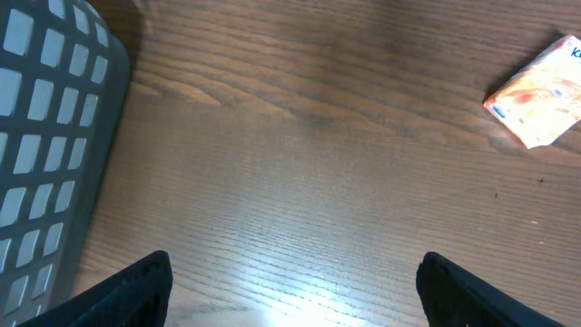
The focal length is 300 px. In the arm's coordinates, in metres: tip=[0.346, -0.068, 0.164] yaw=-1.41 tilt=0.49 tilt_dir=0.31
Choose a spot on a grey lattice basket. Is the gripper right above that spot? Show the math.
Grey lattice basket: at (64, 57)
Spot straight below the gripper: (307, 206)
Gap right in the image ≈ -0.163 m
Gap up in the image ≈ 0.108 m
Image right, in the arm's axes = (cos(yaw), sin(yaw)) = (cos(-1.41), sin(-1.41)) = (0.160, -0.987)
Image up, in the arm's axes = (-sin(yaw), cos(yaw)) = (0.987, 0.160)
Move = gap right * image right + gap up * image up = -0.163 * (0.160, -0.987) + 0.108 * (0.987, 0.160) = (0.081, 0.178) m
Goal = tip + move = (0.346, -0.068) + (0.081, 0.178) = (0.427, 0.110) m
Length of the move = sqrt(0.081^2 + 0.178^2) = 0.196 m
Lined up (within 0.02 m)? 0.196 >= 0.02, so no
